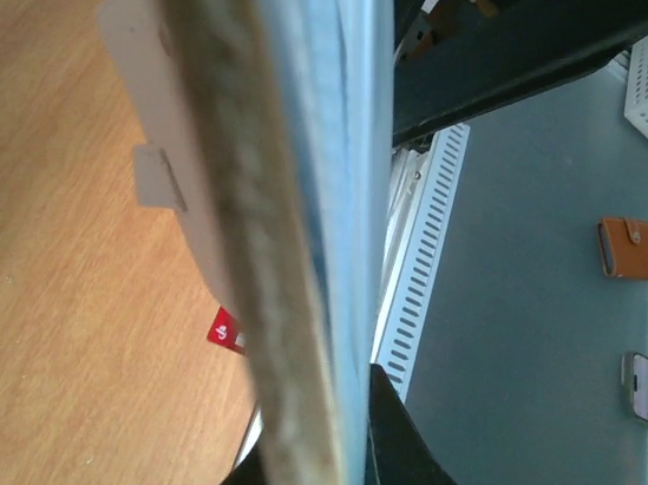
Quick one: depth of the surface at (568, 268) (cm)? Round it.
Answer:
About 56 centimeters.
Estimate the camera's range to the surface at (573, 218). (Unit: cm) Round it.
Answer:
About 59 centimeters.
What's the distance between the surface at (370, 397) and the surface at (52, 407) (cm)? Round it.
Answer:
About 32 centimeters.
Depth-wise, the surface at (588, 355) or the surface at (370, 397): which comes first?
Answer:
The surface at (370, 397).
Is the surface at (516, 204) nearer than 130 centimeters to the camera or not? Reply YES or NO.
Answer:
YES.
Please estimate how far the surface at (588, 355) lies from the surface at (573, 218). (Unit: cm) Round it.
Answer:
About 17 centimeters.
